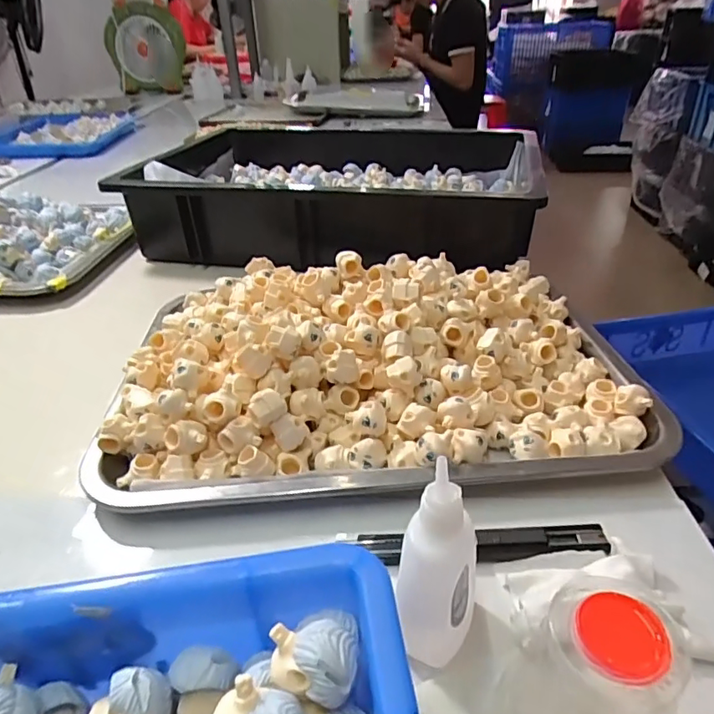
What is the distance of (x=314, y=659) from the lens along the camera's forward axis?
0.163 m

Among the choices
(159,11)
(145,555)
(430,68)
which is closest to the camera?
(145,555)

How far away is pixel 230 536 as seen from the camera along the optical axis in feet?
0.925

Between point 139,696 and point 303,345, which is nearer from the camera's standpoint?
point 139,696

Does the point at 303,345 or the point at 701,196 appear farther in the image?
the point at 701,196

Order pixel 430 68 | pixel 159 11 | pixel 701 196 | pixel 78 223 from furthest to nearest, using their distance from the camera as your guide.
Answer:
1. pixel 701 196
2. pixel 430 68
3. pixel 159 11
4. pixel 78 223

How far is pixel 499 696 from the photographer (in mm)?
202

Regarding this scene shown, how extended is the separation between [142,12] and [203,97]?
296 mm

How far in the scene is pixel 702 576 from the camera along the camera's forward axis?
25.4cm

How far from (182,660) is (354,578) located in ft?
0.224

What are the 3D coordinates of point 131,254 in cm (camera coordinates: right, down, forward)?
(-25.7, -11.7, 60.7)

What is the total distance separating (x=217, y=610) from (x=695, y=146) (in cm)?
272.1

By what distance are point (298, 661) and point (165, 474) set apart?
163mm

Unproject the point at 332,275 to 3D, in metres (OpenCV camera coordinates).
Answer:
(-0.019, -0.062, 0.405)

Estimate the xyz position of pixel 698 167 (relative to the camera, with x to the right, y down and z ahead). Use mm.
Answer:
(1419, -787, 2209)

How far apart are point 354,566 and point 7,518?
222 millimetres

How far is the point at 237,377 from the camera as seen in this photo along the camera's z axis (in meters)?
0.326

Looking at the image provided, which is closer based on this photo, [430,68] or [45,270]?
[45,270]

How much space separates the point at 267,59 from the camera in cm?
167.0

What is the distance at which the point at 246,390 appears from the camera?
12.79 inches

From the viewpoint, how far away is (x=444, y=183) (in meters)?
0.667

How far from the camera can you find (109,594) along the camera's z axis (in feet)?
0.618

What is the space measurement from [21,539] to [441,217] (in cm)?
42.0
